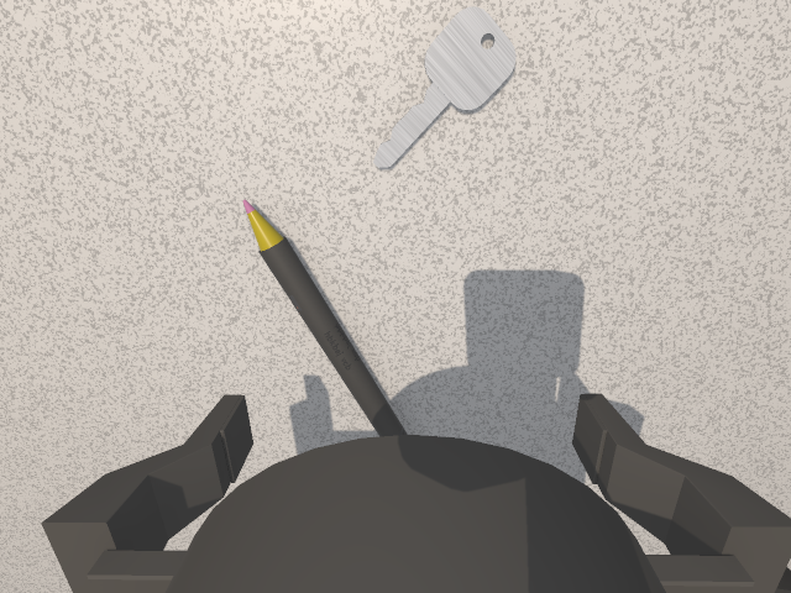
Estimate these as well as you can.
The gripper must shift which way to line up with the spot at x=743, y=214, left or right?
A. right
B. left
A.

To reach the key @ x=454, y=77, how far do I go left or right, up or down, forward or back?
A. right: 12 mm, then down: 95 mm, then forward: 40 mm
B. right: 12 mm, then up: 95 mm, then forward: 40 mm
B.

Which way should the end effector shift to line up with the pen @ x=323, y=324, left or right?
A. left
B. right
A.

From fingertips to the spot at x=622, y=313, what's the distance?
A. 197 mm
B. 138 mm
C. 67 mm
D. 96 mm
D.

